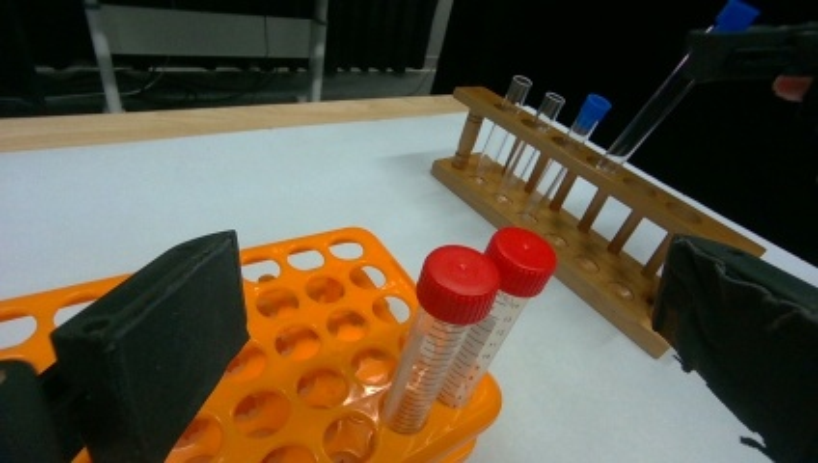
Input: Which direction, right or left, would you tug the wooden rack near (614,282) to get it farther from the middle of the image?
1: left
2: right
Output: 2
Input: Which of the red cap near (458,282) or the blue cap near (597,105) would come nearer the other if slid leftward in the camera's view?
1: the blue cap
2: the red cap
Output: 1
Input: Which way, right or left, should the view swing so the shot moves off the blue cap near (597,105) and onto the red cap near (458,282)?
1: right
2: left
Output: 2
